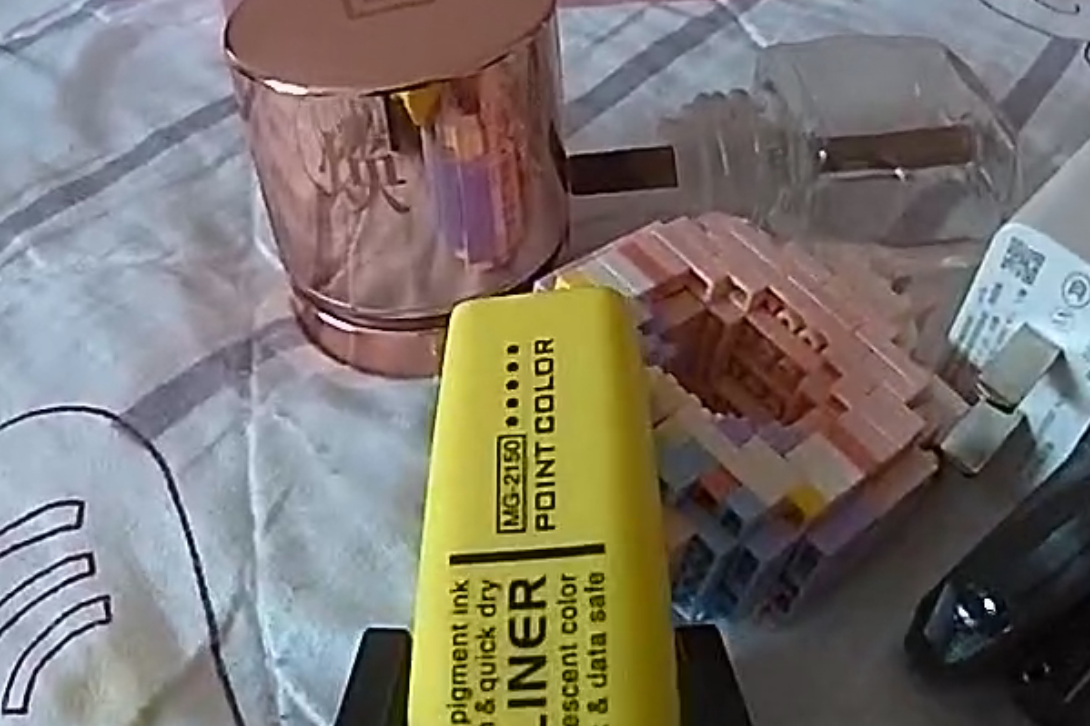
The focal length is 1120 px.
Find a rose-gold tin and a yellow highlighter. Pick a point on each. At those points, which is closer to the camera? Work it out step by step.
Rose-gold tin: pixel (403, 139), depth ~ 14.1 cm
Yellow highlighter: pixel (545, 632), depth ~ 9.7 cm
Depths: 9.7 < 14.1
Closer to the camera: yellow highlighter
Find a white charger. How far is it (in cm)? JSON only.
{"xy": [1081, 266], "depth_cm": 12.4}
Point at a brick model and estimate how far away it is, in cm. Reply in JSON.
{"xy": [776, 430], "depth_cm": 12.7}
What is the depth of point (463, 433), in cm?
11.3
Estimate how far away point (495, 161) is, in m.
0.148
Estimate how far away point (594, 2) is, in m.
0.246
